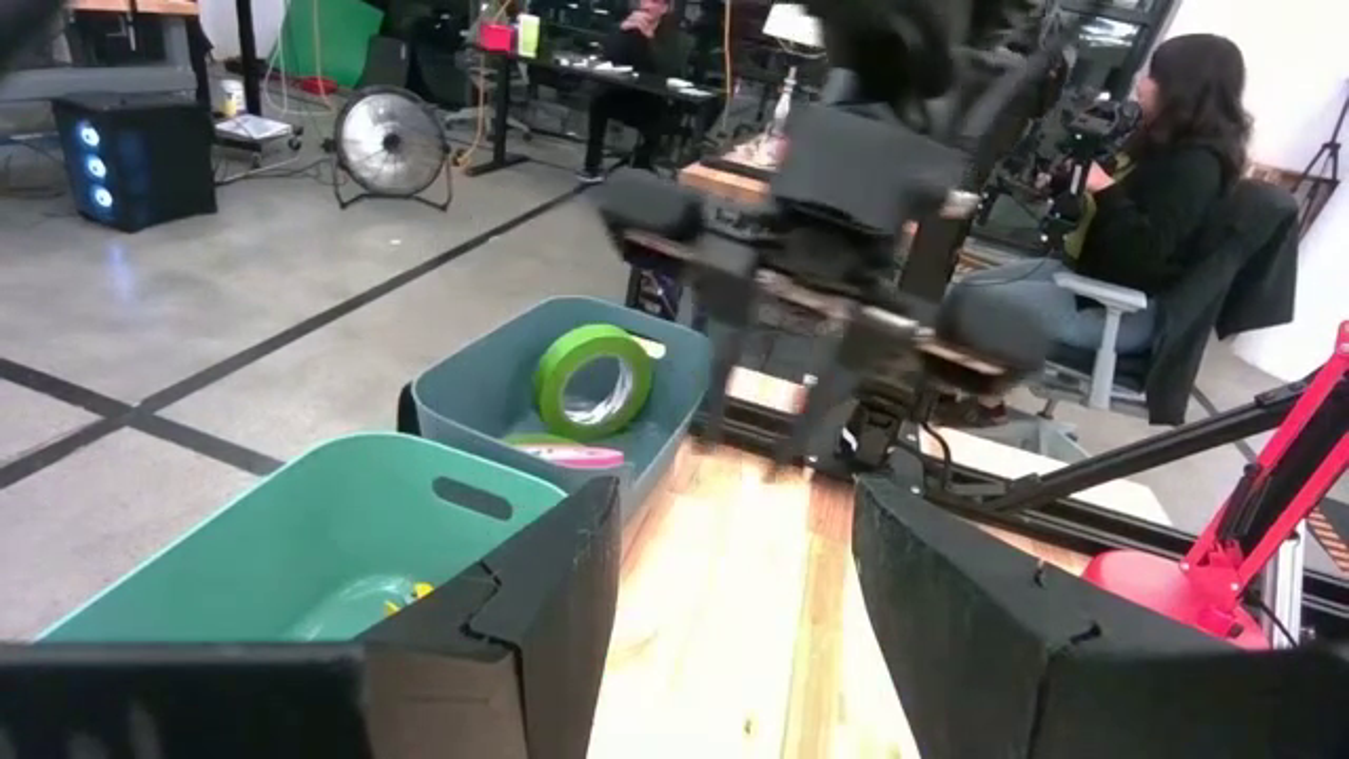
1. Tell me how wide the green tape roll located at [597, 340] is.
The green tape roll located at [597, 340]: about 11.8 centimeters.
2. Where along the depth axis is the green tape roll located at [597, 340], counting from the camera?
Looks like 63.6 centimeters.
